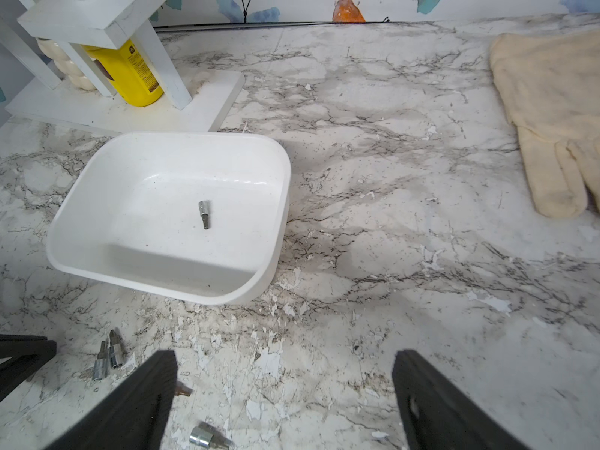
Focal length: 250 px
Input: Packing a shelf left to right in the order shown in the photo, does the yellow bottle at (122, 64) go in after or before the cream glove? Answer in JSON.
Output: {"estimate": "before"}
Input: Say the yellow bottle at (122, 64) is blown leftward. Does it drift toward the middle or the edge of the image? Answer in JSON.
Output: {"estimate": "the edge"}
